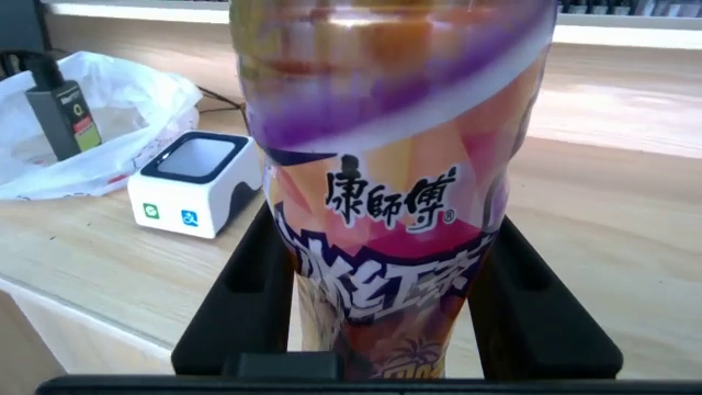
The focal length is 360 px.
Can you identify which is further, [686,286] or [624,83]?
[624,83]

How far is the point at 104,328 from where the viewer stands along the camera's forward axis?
0.991ft

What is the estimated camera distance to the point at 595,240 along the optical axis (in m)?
0.391

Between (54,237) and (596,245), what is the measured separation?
1.923ft

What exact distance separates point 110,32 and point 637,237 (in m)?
0.966

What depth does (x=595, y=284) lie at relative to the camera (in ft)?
1.119

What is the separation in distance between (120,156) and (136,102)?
0.517 feet

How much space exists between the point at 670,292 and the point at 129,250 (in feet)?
1.745

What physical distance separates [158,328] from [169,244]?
10.6 centimetres

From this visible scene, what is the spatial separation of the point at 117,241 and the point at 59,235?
69 mm

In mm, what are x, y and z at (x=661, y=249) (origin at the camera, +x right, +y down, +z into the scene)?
(332, 53, 379)

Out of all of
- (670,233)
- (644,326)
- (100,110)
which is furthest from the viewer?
(100,110)

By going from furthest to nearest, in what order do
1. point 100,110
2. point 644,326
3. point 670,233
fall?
point 100,110
point 670,233
point 644,326

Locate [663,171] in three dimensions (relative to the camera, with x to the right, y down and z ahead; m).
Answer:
(0.436, -0.038, 0.495)

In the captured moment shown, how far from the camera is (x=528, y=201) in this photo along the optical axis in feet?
1.482

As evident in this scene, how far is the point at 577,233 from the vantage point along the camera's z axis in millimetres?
401

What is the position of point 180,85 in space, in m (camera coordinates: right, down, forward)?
(-0.275, -0.185, 0.580)

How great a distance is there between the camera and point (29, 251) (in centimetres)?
37.3

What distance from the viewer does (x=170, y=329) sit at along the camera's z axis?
29.7cm

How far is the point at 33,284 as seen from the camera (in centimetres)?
34.4

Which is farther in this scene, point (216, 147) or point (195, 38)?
point (195, 38)

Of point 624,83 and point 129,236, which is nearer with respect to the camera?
point 129,236

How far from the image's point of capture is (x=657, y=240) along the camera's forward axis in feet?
1.277
